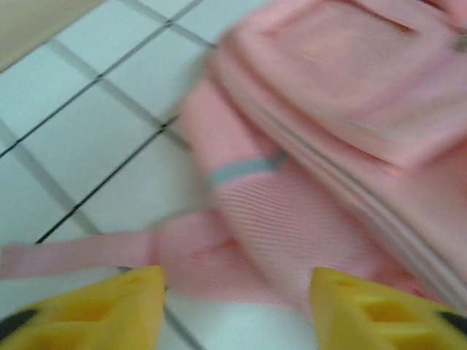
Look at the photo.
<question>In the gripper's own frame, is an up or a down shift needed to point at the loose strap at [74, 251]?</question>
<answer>Down.</answer>
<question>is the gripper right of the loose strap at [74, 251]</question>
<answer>yes</answer>
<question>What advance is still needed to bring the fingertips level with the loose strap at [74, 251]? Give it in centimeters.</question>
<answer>Roughly 9.9 cm.</answer>
